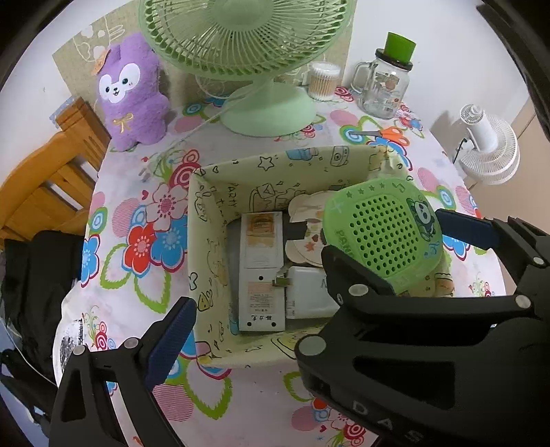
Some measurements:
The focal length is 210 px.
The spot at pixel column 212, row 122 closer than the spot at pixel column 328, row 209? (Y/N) N
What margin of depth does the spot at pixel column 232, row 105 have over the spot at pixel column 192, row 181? about 150 mm
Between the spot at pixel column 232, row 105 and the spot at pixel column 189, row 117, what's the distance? about 98 mm
